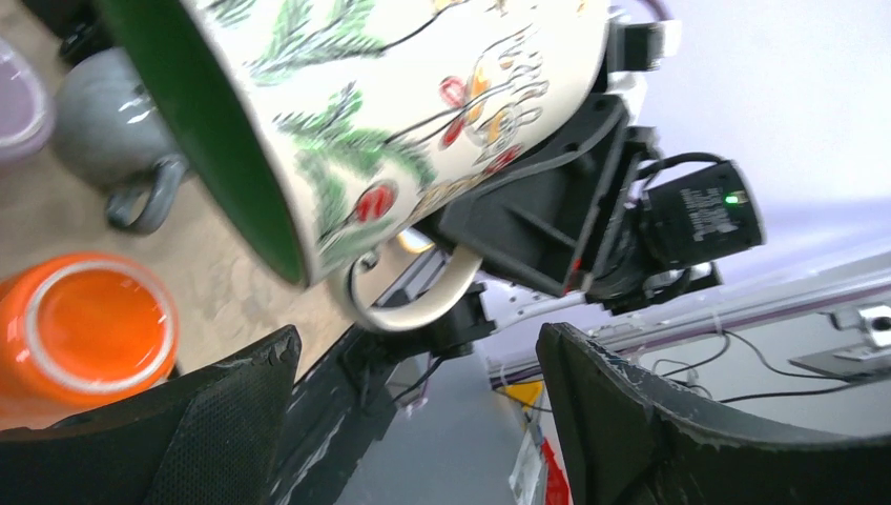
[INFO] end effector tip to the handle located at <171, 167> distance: 26.1 cm
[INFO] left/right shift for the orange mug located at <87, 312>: left by 17.8 cm
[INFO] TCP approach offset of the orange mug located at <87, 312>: 5.1 cm
